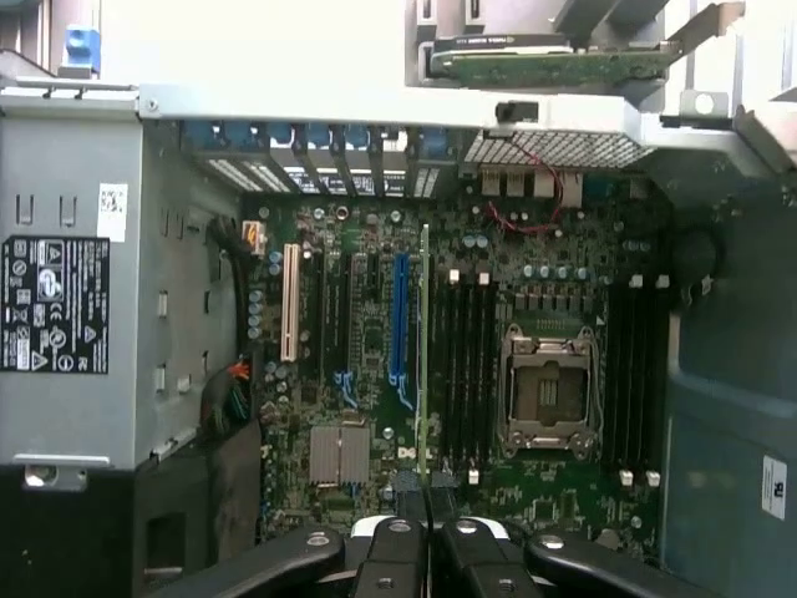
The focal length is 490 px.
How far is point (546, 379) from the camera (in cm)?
37.3
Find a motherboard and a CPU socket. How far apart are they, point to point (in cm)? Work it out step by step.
Motherboard: pixel (463, 343), depth ≈ 37.2 cm
CPU socket: pixel (546, 373), depth ≈ 37.2 cm
Offset in the image plane ≈ 6.7 cm
Depth offset = 37.2 − 37.2 = 0.0 cm
Total distance = √(offset in the image plane² + depth offset²) = √(6.7² + 0.0²) = 6.7 cm
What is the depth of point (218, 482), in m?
0.271
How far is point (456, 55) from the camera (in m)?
0.313
